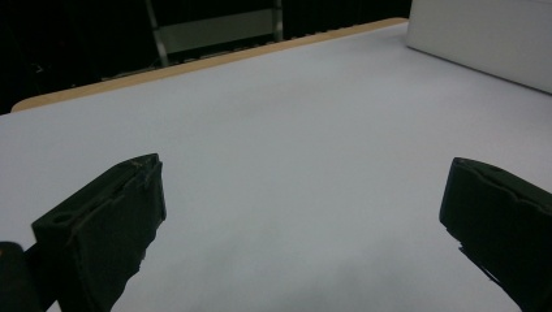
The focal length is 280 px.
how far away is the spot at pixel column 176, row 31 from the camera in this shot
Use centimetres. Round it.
Depth: 159 centimetres.
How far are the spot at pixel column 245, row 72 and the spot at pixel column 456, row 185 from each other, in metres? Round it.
That's roughly 0.36 metres.
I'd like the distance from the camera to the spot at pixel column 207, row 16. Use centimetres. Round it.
169 centimetres.
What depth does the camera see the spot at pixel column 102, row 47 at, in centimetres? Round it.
Estimated at 152 centimetres.
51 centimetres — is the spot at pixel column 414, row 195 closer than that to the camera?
Yes
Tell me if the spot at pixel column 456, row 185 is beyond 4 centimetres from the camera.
Yes
